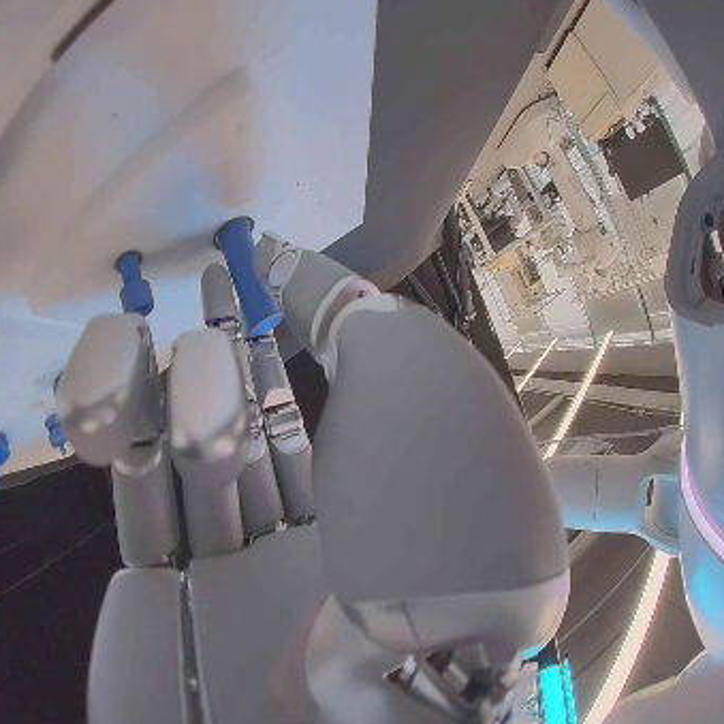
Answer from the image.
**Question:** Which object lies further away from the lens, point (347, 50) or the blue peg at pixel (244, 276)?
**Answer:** The blue peg at pixel (244, 276).

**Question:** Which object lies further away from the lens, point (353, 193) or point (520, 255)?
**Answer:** Point (520, 255).

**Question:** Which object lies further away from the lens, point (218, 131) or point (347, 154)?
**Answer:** Point (347, 154).

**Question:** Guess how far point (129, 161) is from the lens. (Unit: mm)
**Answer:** 60 mm.

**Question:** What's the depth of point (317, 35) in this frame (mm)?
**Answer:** 68 mm.

